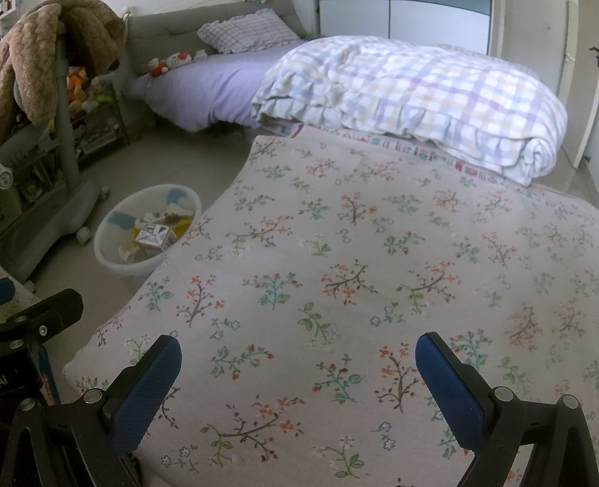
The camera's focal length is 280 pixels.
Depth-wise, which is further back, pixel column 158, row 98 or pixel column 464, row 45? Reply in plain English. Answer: Farther: pixel column 464, row 45
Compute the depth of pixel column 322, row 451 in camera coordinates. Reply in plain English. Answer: About 16.5cm.
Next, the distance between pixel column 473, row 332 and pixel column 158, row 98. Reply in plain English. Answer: Approximately 150.8cm.
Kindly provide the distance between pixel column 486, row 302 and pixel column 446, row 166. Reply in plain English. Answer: Just about 26.6cm.
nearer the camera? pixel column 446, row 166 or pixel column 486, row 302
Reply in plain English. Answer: It's pixel column 486, row 302.
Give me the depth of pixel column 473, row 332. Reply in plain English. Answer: The depth is 22.3cm.
